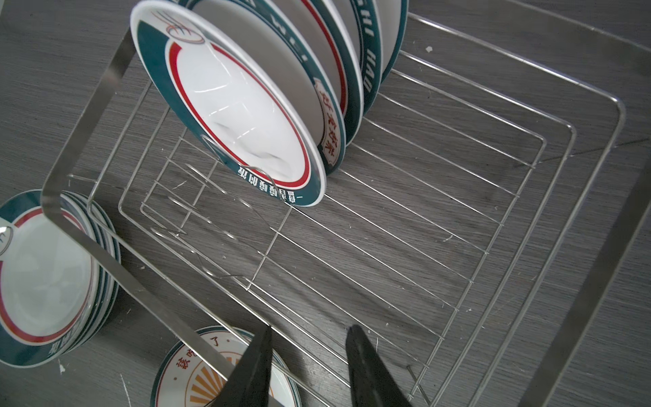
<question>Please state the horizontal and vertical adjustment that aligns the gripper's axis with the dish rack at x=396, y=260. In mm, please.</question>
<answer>right 100, then down 82</answer>
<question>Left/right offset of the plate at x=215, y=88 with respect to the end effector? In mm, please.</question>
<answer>left 74</answer>
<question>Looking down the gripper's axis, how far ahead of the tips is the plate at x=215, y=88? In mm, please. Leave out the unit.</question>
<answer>142</answer>
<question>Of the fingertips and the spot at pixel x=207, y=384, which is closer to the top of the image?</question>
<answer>the fingertips</answer>
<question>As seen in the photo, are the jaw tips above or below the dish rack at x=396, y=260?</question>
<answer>below</answer>
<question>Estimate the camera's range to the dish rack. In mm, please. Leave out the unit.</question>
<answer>259</answer>
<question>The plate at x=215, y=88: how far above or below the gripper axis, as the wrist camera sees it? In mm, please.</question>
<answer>up 84</answer>
